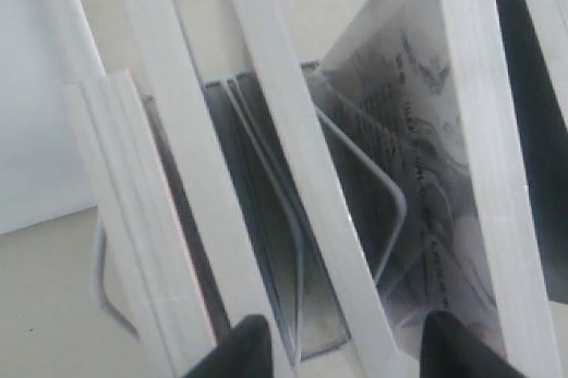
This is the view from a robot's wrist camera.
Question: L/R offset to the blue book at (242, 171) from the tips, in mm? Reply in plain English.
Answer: The left/right gap between the gripper fingers and the blue book at (242, 171) measures 69 mm to the left.

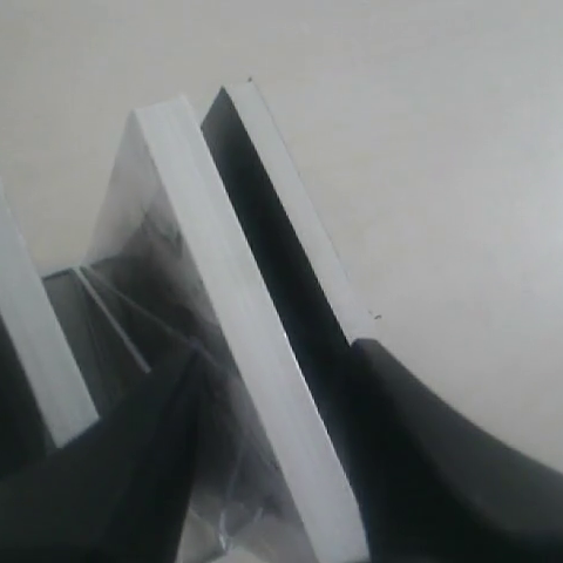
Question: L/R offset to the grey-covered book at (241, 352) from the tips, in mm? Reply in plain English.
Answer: The left/right gap between the gripper fingers and the grey-covered book at (241, 352) measures 11 mm to the left.

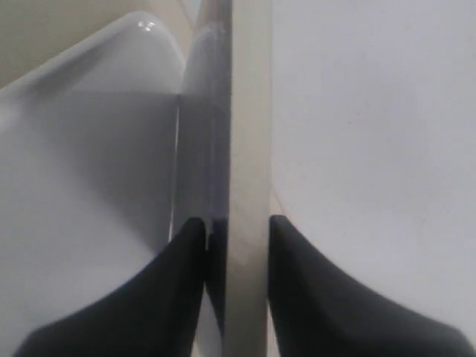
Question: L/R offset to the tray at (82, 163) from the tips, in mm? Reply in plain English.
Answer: The left/right gap between the gripper fingers and the tray at (82, 163) measures 104 mm to the left.

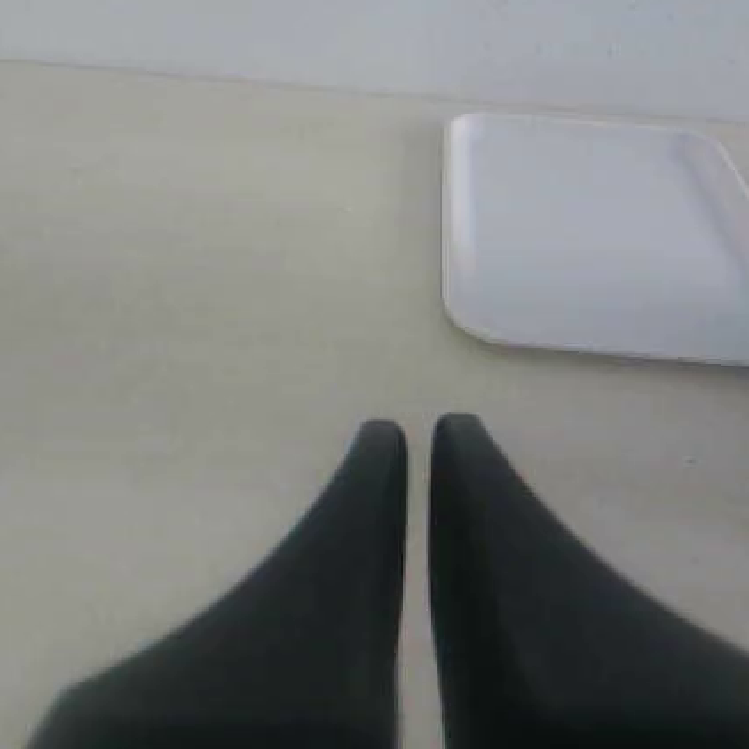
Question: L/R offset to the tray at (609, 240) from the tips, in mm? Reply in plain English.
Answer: The left/right gap between the gripper fingers and the tray at (609, 240) measures 111 mm to the right.

